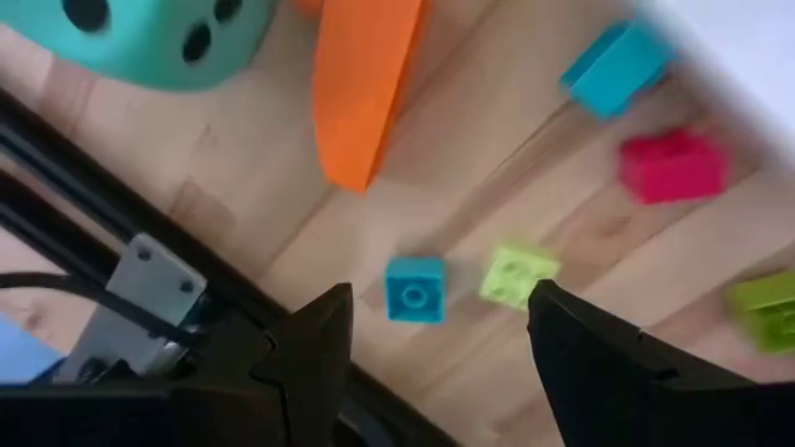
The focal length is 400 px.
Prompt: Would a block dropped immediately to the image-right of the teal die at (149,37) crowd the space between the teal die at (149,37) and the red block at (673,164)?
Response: yes

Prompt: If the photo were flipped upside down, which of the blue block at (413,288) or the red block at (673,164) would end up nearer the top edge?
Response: the blue block

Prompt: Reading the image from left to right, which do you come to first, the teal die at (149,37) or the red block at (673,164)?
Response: the teal die

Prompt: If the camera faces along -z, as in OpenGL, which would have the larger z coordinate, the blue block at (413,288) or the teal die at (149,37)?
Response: the teal die

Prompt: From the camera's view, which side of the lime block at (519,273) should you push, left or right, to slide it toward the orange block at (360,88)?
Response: right

